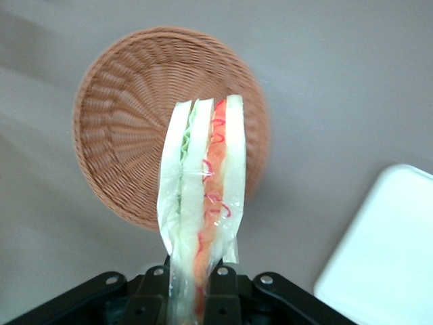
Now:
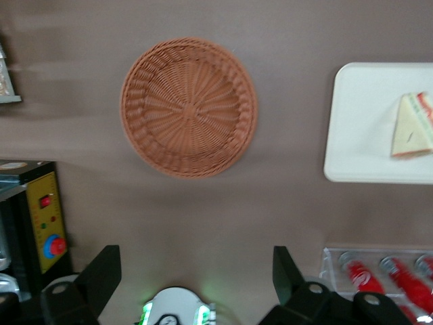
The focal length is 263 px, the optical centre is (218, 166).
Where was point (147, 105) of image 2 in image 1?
[122, 103]
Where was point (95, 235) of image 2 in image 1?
out of view
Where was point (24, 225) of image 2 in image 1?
out of view
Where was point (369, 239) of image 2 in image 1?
out of view
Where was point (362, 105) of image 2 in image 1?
[402, 226]
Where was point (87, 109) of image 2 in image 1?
[45, 72]
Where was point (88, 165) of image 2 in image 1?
[16, 143]
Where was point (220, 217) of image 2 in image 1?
hidden
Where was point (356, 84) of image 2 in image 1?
[406, 197]
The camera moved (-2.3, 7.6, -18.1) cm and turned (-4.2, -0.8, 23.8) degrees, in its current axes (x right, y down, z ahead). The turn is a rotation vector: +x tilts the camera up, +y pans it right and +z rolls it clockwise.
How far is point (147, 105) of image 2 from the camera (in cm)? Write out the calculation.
In image 1: (122, 103)
Lens distortion: small
Without the rotation = (122, 103) rotated by (4.2, 0.8, -23.8) degrees = (103, 127)
Disparity in x = 103 - 147 = -44 px
Pixels from centre = 103 - 218 = -115 px
Depth = (focal length * move right - pixels from centre * move ahead) / disparity = (263 * (-2.3) - (-115) * (-18.1)) / (-44) = (-604.9 - 2081.5) / (-44) = -2686.4 / (-44) = 61.1 cm
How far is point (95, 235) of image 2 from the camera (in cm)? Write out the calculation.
In image 1: out of view, so can't triangulate
Depth by eye ~ 71.7 cm
